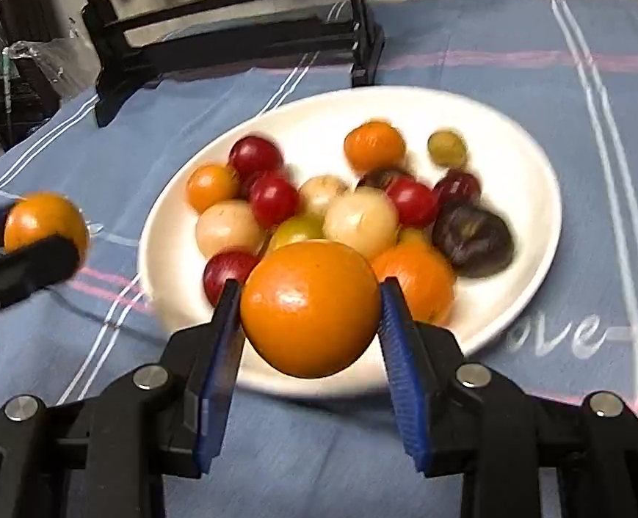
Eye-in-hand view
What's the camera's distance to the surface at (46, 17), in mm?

~1244 millimetres

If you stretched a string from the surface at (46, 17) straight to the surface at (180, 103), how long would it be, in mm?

~1320 millimetres

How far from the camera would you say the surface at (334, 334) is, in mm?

~108 millimetres

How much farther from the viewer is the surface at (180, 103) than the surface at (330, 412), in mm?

~265 millimetres

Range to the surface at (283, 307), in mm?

~108 millimetres

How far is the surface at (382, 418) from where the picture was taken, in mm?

~198 millimetres

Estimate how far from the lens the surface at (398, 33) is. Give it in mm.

~475 millimetres

